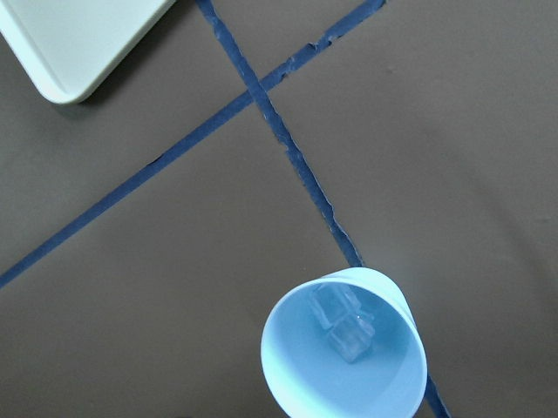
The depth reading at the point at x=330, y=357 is 24.6 cm.
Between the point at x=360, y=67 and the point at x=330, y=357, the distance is 18.2 cm.
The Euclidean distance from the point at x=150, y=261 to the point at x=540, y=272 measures 26.3 cm.
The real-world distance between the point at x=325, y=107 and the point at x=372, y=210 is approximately 7.4 cm.
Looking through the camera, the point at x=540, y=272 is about 22.9 cm away.
